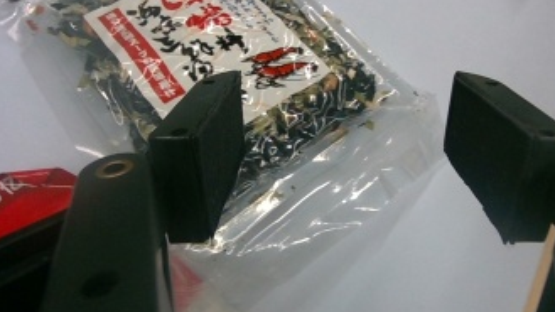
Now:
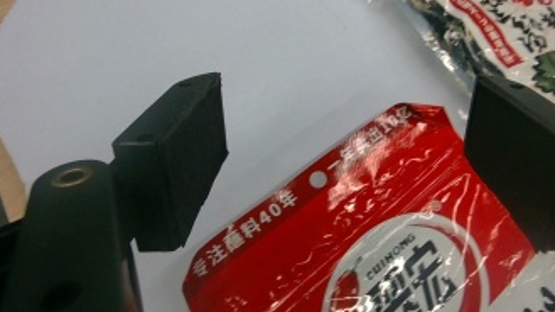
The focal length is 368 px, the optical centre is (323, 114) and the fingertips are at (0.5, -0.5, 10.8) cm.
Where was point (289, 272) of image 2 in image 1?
out of view
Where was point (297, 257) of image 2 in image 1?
out of view
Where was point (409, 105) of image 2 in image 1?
[12, 174]
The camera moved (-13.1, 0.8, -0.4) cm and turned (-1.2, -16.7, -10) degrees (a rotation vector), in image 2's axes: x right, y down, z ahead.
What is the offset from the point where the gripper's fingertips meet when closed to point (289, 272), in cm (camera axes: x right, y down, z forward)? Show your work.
Same point in image 1: out of view, so can't triangulate
Depth ≈ 16.0 cm
Right of the camera = (x − centre x) × depth ÷ focal length = (289 − 323) × 16.0 ÷ 368 = -1.5 cm
Down from the camera = (y − centre y) × depth ÷ focal length = (272 − 114) × 16.0 ÷ 368 = 6.9 cm
Offset = (right, down, depth) − fingertips = (-1.5, 6.9, 16.0) − (0.5, -0.5, 10.8) = (-2.0, 7.4, 5.2) cm
Between the fingers? no
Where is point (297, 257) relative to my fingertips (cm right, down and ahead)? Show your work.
Same point in image 1: out of view, so can't triangulate
Depth ≈ 16.2 cm
Right of the camera = (x − centre x) × depth ÷ focal length = (297 − 323) × 16.2 ÷ 368 = -1.1 cm
Down from the camera = (y − centre y) × depth ÷ focal length = (257 − 114) × 16.2 ÷ 368 = 6.3 cm
Offset = (right, down, depth) − fingertips = (-1.1, 6.3, 16.2) − (0.5, -0.5, 10.8) = (-1.6, 6.8, 5.4) cm
Between the fingers? no
